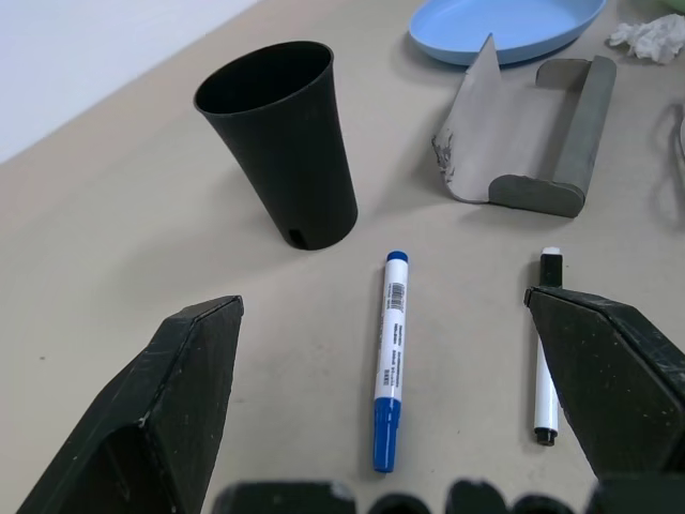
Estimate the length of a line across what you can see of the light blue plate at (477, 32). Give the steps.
Physical span ≈ 15.6 cm
Edges: (410, 32), (581, 32)
Apparent span = 581 - 410 = 171 px
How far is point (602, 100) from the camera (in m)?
0.28
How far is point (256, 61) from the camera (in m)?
0.24
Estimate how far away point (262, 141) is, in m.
0.21
